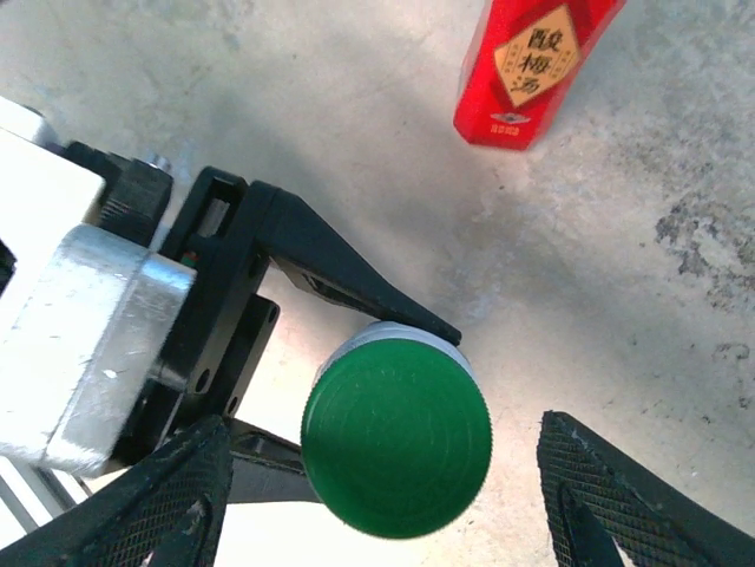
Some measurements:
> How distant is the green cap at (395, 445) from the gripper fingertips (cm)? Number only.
0.3
